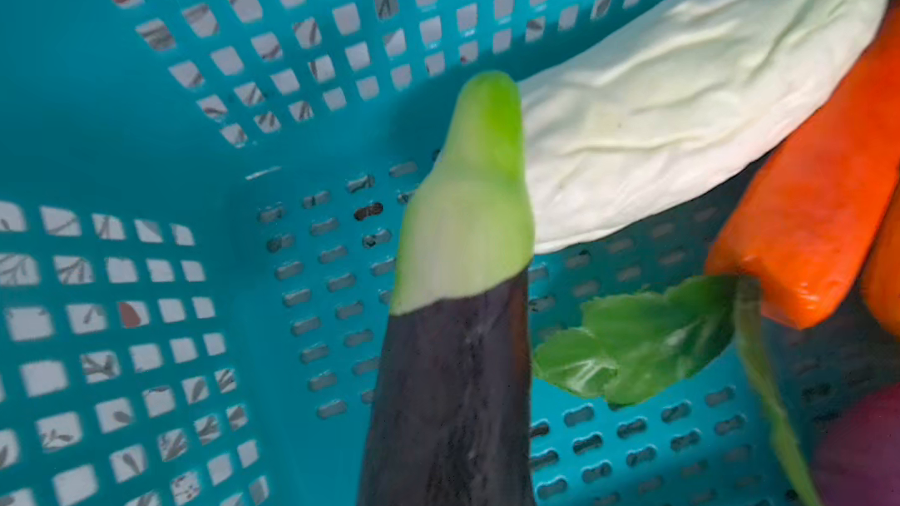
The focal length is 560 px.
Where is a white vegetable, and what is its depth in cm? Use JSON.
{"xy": [658, 112], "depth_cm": 14.5}
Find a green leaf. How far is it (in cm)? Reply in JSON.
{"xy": [747, 306], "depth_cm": 15.0}
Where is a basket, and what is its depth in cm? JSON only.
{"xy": [87, 57], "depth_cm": 12.0}
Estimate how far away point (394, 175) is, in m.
0.19
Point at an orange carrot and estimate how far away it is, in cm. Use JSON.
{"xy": [797, 234], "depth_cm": 15.1}
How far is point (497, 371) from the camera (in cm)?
8.7
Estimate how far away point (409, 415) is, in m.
0.09
